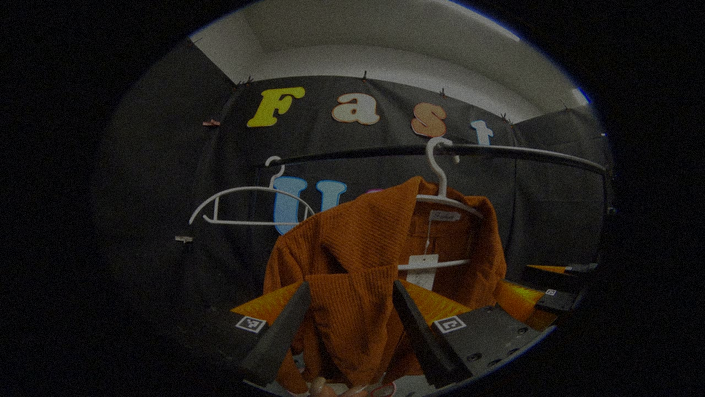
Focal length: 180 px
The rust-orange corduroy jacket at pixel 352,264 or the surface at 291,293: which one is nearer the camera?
surface at 291,293

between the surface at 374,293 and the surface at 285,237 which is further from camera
surface at 285,237

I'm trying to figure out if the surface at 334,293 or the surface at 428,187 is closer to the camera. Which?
surface at 334,293

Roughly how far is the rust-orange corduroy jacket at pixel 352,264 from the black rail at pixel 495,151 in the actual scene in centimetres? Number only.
23.6

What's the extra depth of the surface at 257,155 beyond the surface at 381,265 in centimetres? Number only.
57.5

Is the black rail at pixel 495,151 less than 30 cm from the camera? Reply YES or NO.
YES

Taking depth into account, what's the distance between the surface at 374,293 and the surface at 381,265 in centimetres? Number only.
3.4

